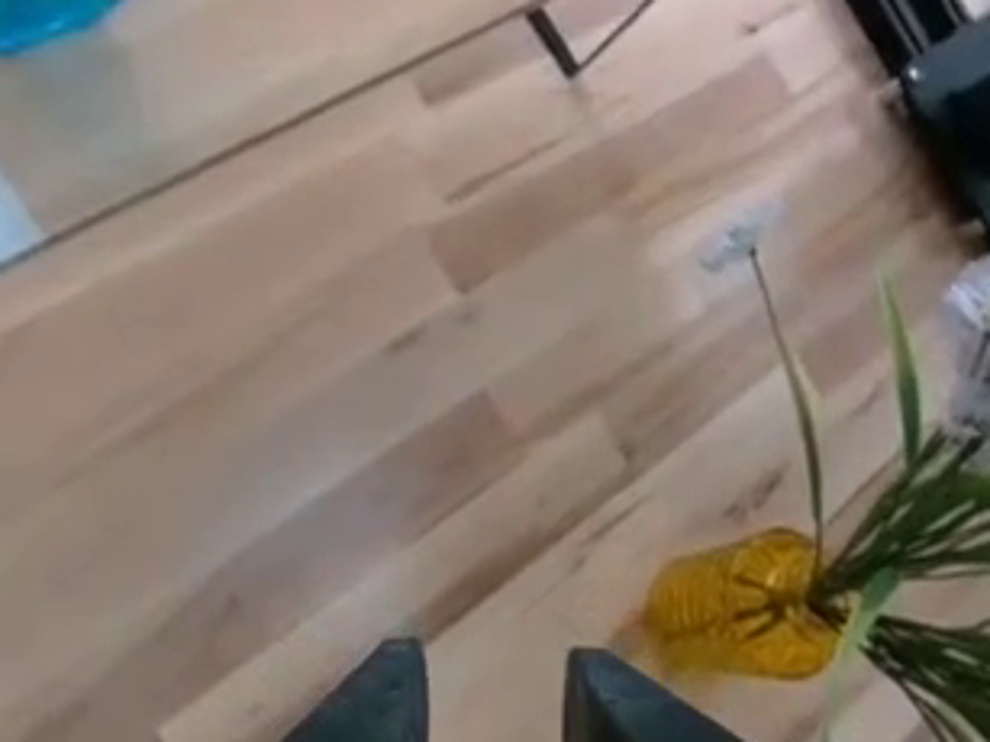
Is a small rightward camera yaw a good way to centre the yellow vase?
yes
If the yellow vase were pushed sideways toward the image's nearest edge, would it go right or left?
right
